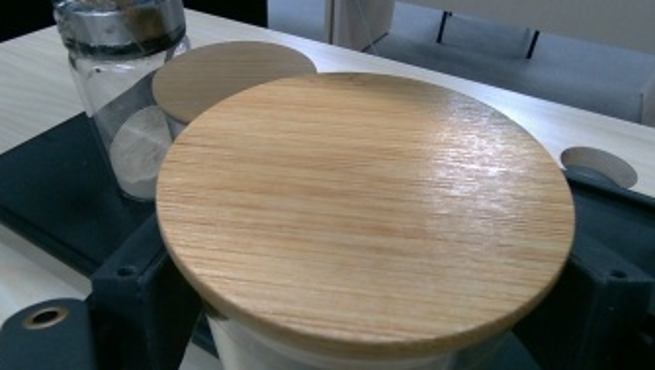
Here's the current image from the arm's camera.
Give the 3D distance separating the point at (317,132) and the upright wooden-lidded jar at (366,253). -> 2.6 centimeters.
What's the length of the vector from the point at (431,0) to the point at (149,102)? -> 142.4 centimeters.
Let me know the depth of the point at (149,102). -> 20.0 centimeters.
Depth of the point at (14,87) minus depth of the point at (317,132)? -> 28.4 centimeters.
